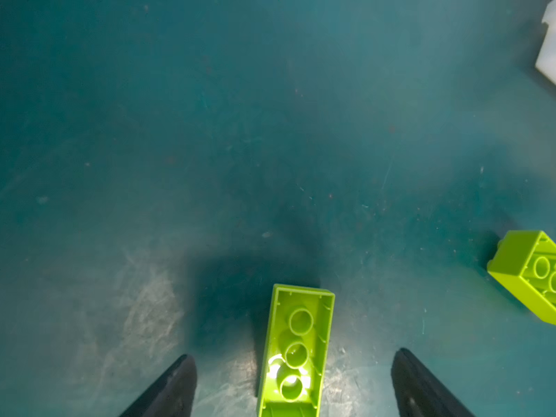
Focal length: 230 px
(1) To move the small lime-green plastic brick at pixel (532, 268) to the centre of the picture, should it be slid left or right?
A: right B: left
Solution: B
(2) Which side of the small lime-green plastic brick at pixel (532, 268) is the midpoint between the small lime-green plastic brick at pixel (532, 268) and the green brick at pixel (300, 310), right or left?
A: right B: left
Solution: B
